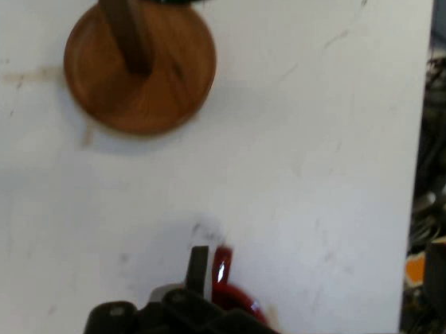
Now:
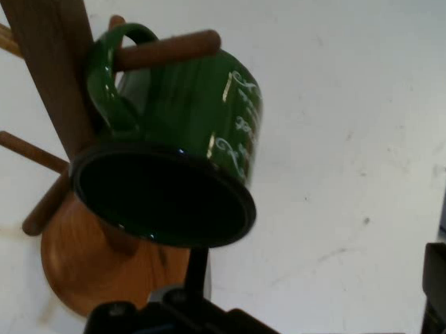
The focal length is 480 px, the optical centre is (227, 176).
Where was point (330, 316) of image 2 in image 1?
[340, 92]
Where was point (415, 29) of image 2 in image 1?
out of view
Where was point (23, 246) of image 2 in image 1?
[49, 85]
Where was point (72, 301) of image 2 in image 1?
[106, 122]
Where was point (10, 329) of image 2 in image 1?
[59, 155]
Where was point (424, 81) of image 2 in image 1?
out of view
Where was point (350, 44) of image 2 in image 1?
out of view
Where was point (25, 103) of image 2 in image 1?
out of view
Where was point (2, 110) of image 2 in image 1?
out of view
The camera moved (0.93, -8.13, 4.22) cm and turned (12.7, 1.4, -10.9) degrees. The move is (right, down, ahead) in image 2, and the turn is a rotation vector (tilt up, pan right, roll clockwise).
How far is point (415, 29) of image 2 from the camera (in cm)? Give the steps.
Same point in image 1: out of view, so can't triangulate
Depth ~ 59.6 cm
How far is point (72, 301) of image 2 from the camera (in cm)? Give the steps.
Same point in image 1: (106, 122)
Lens distortion: small
With the camera's turn undone = (106, 122) rotated by (-12.7, -1.4, 10.9) degrees = (96, 205)
Parallax in y = 205 - 301 = -96 px
Pixels from centre = 205 - 176 = 29 px
Depth = (focal length * move down - pixels from centre * move ahead) / parallax = (480 * (-8.13) - 29 * 4.22) / (-96) = (-3902.4 - 122.38) / (-96) = -4024.78 / (-96) = 41.9 cm
